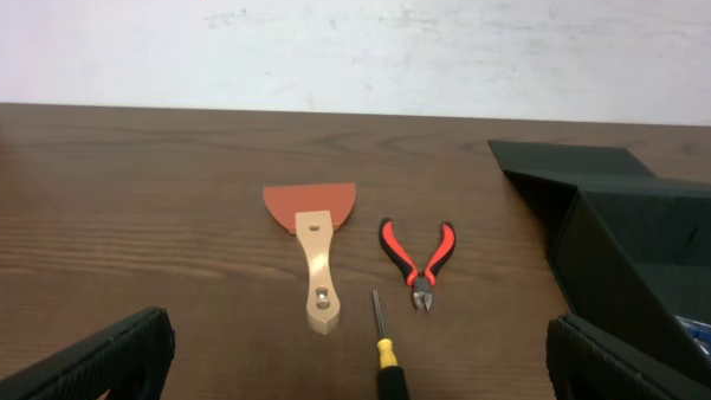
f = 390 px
The distance from the camera to point (220,152) is 20 inches.
The distance from the camera to point (224,268) is 13 inches.
The distance from the camera to point (260,36) is 22 inches.
